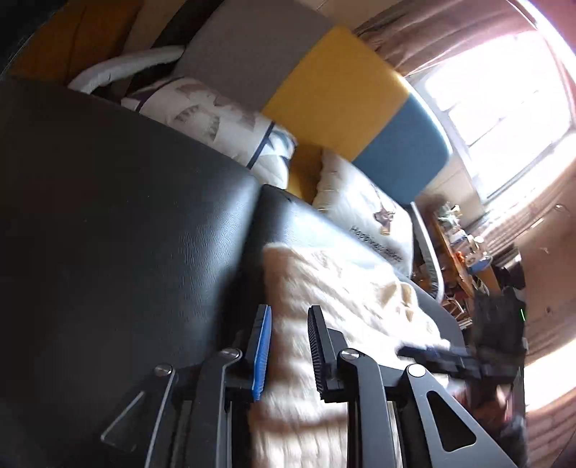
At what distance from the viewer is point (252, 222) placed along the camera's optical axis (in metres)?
0.233

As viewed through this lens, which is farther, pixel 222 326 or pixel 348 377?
pixel 222 326

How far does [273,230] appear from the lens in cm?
23.9

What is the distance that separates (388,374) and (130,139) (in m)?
0.293

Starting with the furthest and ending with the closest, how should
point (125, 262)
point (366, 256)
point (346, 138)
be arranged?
1. point (346, 138)
2. point (366, 256)
3. point (125, 262)

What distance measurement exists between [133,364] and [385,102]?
2.804 ft

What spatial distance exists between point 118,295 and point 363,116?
77.6 cm

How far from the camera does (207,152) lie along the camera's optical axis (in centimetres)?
23.9

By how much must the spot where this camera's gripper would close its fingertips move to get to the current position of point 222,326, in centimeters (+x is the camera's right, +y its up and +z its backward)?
(-4.9, -2.2, -2.9)

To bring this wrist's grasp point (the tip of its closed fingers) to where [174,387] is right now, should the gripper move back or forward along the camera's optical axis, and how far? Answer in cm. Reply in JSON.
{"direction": "back", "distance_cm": 6.8}

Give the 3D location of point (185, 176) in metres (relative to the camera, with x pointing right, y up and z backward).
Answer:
(-0.105, 0.079, -0.202)

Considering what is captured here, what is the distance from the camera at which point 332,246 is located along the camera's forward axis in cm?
29.4

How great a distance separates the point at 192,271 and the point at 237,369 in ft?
0.360

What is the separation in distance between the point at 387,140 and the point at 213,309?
0.785 meters

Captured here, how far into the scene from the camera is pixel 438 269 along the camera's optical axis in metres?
0.690

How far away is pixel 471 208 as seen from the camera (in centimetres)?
113.6

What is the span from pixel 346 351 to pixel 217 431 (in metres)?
0.057

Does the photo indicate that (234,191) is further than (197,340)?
Yes

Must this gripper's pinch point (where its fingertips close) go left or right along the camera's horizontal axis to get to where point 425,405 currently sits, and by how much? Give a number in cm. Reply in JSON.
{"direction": "right", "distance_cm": 4.5}

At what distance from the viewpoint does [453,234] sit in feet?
3.439

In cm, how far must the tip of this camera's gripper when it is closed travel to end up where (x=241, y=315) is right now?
5.9

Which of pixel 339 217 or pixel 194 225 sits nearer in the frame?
pixel 194 225

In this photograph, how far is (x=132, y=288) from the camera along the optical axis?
12.8cm

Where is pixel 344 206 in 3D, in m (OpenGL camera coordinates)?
(0.160, 0.128, -0.597)

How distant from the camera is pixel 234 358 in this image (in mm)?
77

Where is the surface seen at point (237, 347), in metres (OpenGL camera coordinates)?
(-0.022, -0.042, -0.089)

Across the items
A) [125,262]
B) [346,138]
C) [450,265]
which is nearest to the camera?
[125,262]
